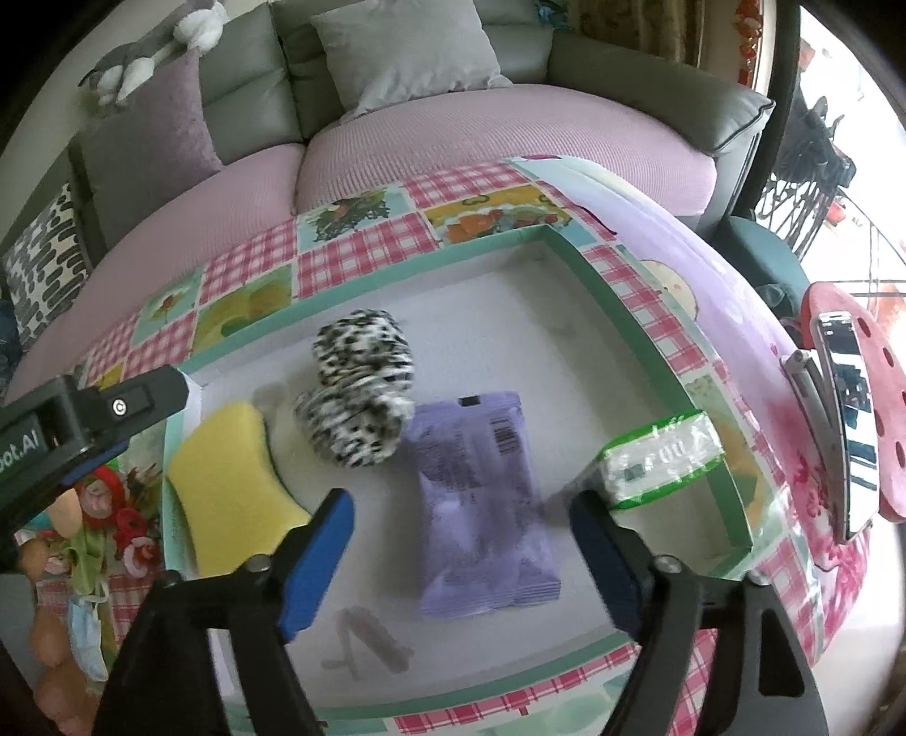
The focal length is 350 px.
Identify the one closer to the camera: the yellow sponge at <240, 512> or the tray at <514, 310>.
Comparing how far the yellow sponge at <240, 512> and the tray at <514, 310> are from the camera, the nearer is the yellow sponge.
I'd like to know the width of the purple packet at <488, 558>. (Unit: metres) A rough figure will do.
The purple packet at <488, 558> is roughly 0.05 metres across.
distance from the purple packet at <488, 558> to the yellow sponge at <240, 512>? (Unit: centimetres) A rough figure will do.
The actual distance between the purple packet at <488, 558> and the yellow sponge at <240, 512> is close to 12 centimetres.
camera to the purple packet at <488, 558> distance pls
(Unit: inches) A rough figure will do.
The z-distance from the camera to the purple packet at <488, 558> is 5 inches.
